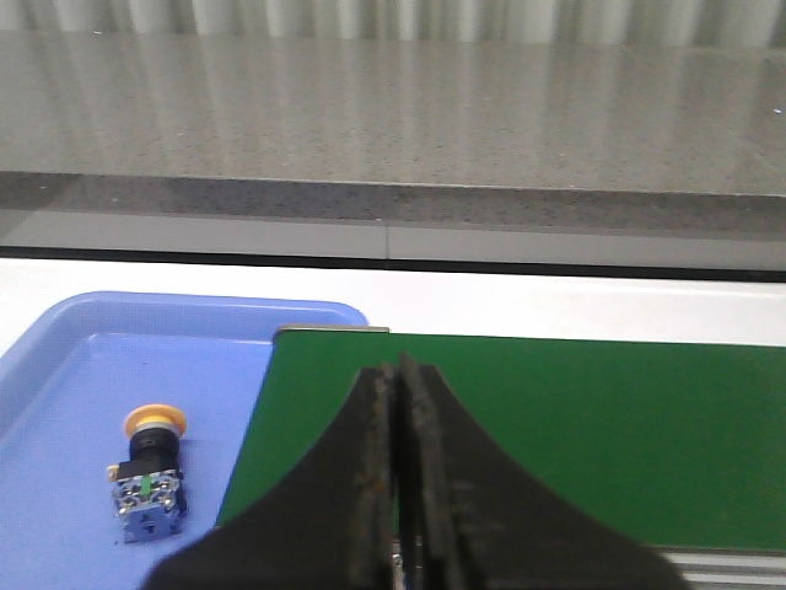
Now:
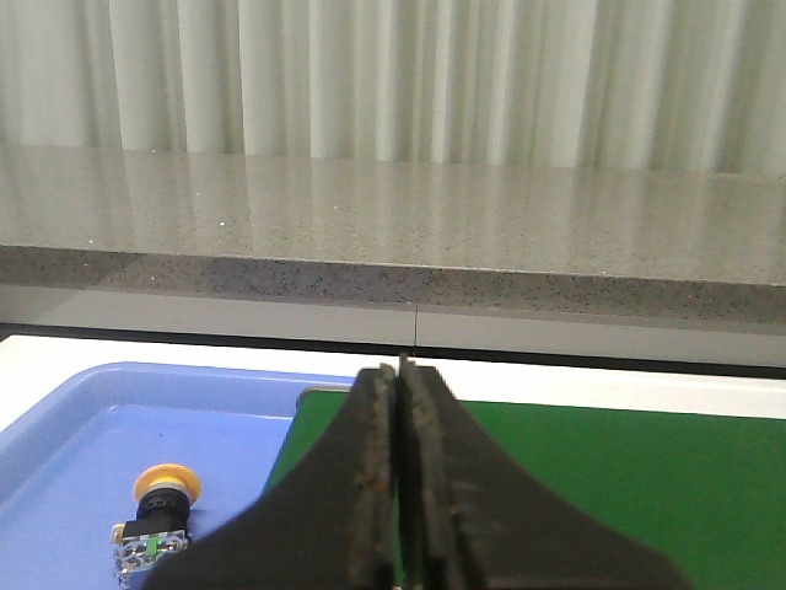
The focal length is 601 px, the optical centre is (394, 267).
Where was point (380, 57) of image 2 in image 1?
out of view
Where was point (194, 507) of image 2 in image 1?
[182, 438]
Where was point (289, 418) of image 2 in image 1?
[267, 346]
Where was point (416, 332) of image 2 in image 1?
[387, 246]
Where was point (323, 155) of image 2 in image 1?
[283, 33]
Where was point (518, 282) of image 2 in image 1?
[488, 196]
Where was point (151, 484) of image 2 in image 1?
[140, 424]
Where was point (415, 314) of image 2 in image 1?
[385, 229]
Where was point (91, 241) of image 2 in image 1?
[44, 161]
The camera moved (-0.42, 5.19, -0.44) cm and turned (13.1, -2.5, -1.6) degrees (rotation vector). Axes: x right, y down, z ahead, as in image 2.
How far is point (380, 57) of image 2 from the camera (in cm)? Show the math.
Match in image 1: out of view, so can't triangulate
Depth ≈ 104.2 cm
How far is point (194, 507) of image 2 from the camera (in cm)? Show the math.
Match in image 1: (182, 438)
Lens distortion: small
Without the rotation = (182, 438) rotated by (-13.1, 2.5, 1.6) degrees = (185, 589)
Parallax in y = 589 - 507 = 82 px
Pixels from centre = 589 - 267 = 322 px
Depth = (focal length · move down - pixels from centre · move ahead) / parallax = (601 · 5.19 - 322 · (-0.44)) / 82 = (3119.19 - (-141.68)) / 82 = 3260.87 / 82 = 39.8 cm
